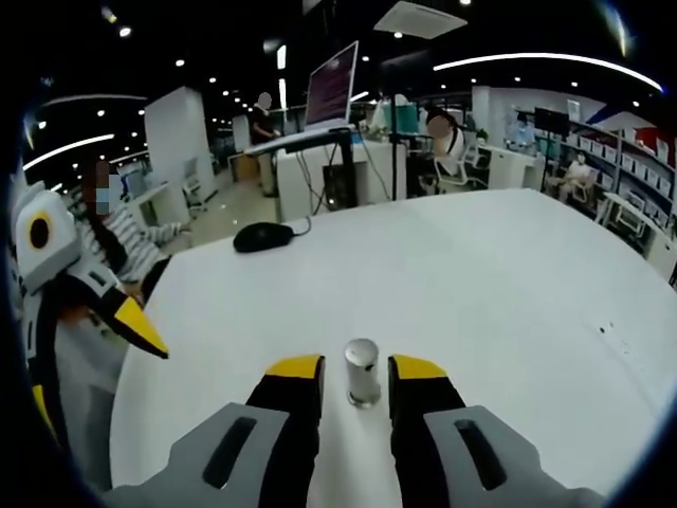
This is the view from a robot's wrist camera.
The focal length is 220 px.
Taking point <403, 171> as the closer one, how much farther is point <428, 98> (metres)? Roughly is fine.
about 2.2 metres
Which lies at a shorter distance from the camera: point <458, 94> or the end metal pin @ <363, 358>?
the end metal pin @ <363, 358>
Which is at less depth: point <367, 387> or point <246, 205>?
point <367, 387>
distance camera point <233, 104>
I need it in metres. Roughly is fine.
about 3.7 metres
